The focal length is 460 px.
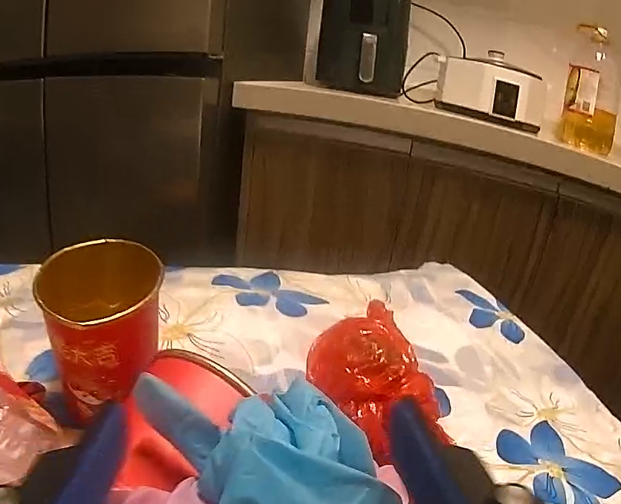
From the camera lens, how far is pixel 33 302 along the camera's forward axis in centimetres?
31.0

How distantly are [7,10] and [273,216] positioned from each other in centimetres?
74.4

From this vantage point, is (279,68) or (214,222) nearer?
(214,222)

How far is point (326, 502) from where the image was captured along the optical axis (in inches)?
4.11

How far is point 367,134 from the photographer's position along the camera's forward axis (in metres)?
0.823

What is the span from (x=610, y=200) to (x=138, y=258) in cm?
86.3

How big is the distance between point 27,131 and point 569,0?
1.489 meters

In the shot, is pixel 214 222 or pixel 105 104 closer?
pixel 105 104

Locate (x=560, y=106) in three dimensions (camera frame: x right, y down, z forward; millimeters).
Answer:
(754, -443, 1183)

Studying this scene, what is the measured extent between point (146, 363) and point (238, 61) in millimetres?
760

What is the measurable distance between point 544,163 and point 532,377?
0.541 metres

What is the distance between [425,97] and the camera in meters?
1.192

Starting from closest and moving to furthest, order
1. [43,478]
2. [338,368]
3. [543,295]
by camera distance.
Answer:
[43,478]
[338,368]
[543,295]

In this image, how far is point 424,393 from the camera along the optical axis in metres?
0.211

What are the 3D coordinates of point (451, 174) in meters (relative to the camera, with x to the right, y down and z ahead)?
(0.261, -0.145, 0.813)

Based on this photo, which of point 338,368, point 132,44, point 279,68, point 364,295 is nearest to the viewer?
point 338,368

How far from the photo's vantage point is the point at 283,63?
3.612ft

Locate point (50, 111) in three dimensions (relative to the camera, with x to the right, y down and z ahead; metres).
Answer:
(-0.509, -0.296, 0.784)

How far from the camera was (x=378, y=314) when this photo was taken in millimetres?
284

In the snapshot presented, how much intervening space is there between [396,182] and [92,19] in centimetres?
64.1

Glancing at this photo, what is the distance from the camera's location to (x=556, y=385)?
0.339 meters

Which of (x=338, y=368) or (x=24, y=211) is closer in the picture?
(x=338, y=368)

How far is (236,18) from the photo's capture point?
30.54 inches
